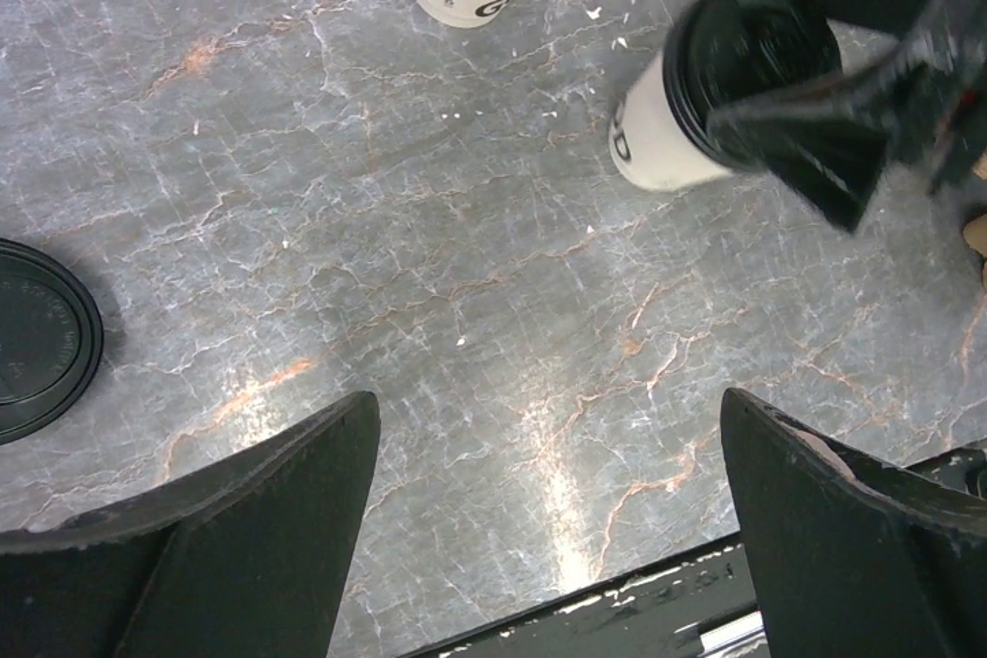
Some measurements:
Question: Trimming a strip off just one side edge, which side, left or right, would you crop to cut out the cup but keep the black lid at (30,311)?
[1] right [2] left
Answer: 1

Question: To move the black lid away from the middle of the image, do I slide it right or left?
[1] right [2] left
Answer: 2

